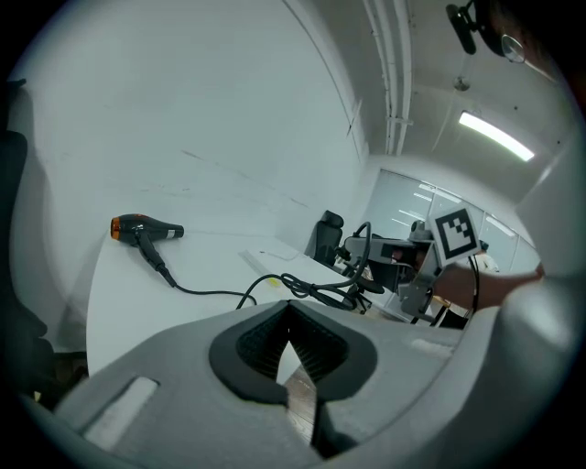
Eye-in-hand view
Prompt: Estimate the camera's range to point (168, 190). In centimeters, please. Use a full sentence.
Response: Seen from the camera, point (168, 190) lies at a depth of 40.2 cm.

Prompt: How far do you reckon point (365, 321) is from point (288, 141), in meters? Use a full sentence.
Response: Measured point to point, point (365, 321) and point (288, 141) are 0.930 m apart.

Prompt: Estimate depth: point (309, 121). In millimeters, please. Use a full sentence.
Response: Relative to the camera, point (309, 121) sits at a depth of 808 mm.

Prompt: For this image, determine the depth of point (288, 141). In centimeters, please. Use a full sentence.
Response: From where the picture was taken, point (288, 141) is about 76.1 cm away.

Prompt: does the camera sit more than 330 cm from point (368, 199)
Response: no

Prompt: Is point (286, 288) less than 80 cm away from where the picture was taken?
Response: yes

